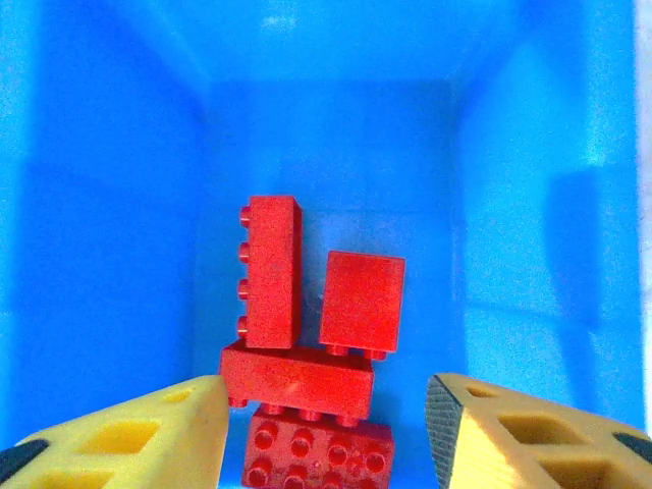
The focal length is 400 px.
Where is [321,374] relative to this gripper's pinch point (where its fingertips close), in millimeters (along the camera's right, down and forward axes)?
(-1, 17, 69)

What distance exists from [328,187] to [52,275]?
0.126 m

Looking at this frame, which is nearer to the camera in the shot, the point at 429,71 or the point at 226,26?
the point at 226,26

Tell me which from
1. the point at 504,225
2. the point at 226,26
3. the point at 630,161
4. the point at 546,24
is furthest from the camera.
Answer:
the point at 226,26

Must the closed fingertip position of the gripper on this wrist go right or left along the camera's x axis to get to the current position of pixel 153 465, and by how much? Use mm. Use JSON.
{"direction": "left", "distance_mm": 26}

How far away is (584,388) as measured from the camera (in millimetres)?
89

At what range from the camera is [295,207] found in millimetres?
175

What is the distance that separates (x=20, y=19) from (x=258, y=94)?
116 mm

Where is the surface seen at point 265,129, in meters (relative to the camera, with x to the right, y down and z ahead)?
(-0.028, -0.059, 0.204)

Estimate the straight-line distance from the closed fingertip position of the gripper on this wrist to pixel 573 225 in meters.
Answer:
0.071

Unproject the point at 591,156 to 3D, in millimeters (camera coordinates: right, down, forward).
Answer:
(60, -20, 89)

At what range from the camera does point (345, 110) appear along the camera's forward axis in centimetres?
20.1

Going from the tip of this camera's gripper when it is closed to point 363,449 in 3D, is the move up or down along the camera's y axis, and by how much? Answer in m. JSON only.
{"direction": "down", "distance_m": 0.052}

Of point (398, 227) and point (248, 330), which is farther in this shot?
point (398, 227)

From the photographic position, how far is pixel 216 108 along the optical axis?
20.6 centimetres

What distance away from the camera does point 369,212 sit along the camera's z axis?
0.646 ft

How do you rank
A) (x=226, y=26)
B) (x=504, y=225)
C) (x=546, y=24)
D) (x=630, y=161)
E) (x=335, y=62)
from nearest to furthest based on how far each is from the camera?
(x=630, y=161) → (x=546, y=24) → (x=504, y=225) → (x=226, y=26) → (x=335, y=62)

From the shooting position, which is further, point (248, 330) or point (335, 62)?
point (335, 62)

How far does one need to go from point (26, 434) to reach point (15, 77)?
0.088 m

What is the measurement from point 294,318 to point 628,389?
0.385ft

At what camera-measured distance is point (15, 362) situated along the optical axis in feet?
0.309

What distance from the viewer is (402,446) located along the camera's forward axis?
188mm

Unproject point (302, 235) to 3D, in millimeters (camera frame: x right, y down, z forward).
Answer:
(-9, -5, 194)

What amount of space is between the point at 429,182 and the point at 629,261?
117 millimetres

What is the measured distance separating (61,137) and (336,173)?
0.121 m

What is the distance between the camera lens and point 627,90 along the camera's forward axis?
86 millimetres

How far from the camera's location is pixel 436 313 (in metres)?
0.192
